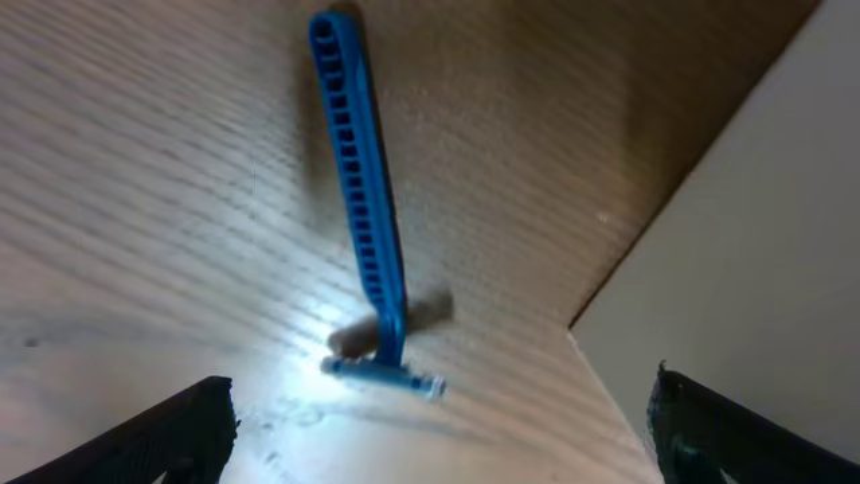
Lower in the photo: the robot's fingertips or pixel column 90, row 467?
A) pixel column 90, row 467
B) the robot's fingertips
A
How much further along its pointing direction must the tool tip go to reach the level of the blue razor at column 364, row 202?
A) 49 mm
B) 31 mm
A
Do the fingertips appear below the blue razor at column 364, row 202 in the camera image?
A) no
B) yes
B
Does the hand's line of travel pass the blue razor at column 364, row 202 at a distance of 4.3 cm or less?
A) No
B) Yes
B
